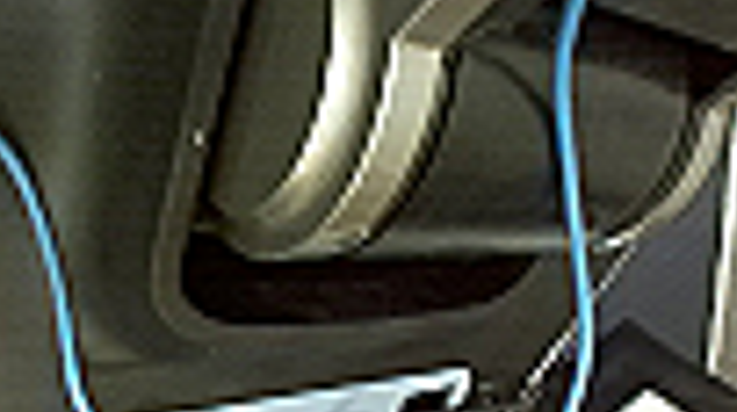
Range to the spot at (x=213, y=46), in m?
Approximately 0.188 meters
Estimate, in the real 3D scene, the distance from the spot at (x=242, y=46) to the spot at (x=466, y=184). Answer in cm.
Approximately 8.0 centimeters
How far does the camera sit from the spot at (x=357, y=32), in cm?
Approximately 16.2 centimeters
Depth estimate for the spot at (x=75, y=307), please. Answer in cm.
Approximately 22.2 centimeters
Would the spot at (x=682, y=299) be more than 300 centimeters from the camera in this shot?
No
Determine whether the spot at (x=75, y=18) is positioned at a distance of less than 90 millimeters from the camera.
No
